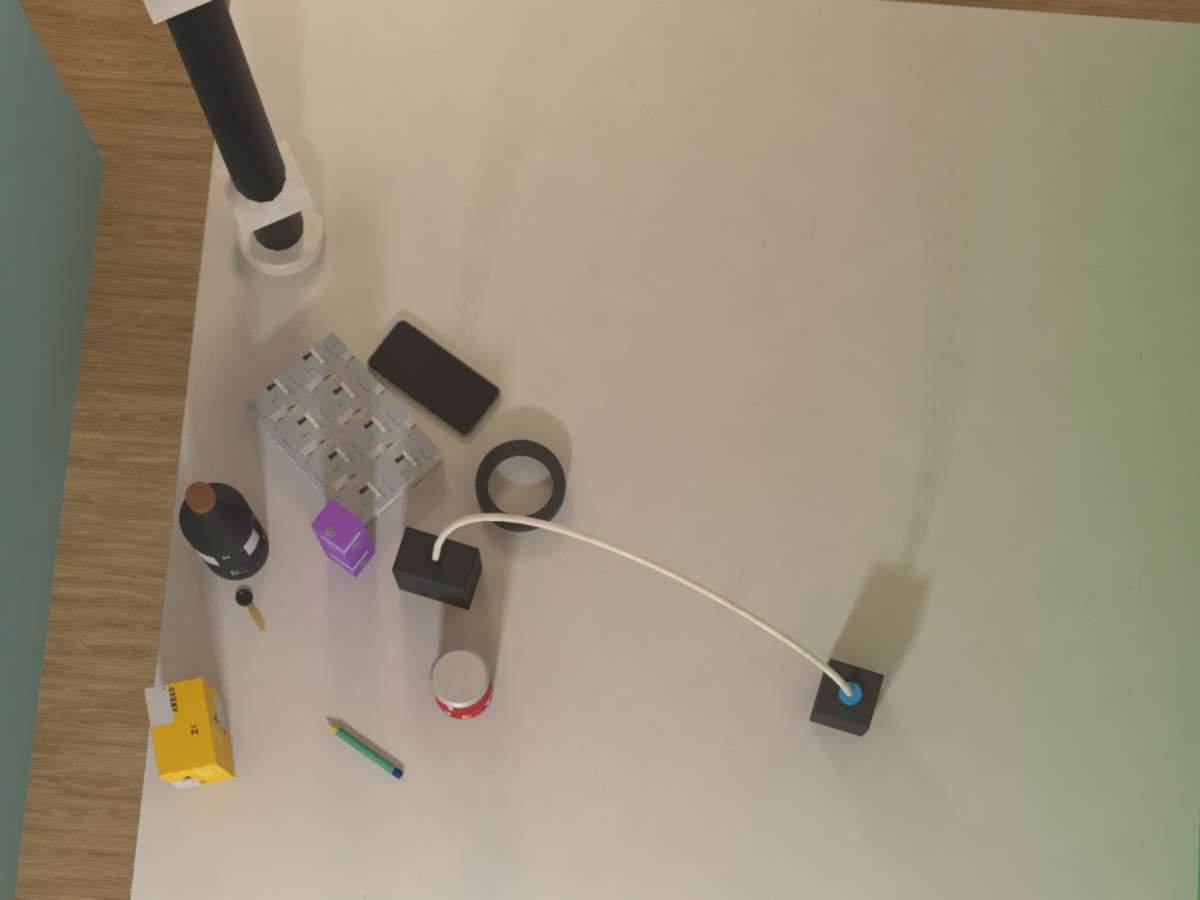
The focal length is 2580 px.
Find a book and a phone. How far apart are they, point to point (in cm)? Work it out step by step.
Book: pixel (345, 431), depth ≈ 296.6 cm
Phone: pixel (433, 378), depth ≈ 300.7 cm
Difference across the image ≈ 11.6 cm
Depth difference = 300.7 - 296.6 = 4.1 cm
Total distance = √(difference across the image² + depth difference²) = √(11.6² + 4.1²) = 12.3 cm
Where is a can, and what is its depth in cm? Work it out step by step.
Position in the image: (461, 683)
Opposite edges: (433, 692), (489, 674)
Apparent size = √((489 - 433)² + (692 - 674)²) = 59 px
Actual size ≈ 6.4 cm
Depth = focal length × actual size / apparent size = 2580 × 6.4 / 59 = 279.9 cm
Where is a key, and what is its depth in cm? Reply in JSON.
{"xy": [247, 602], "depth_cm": 295.2}
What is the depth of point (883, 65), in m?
3.105
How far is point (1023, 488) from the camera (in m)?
2.994
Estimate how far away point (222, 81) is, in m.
2.568
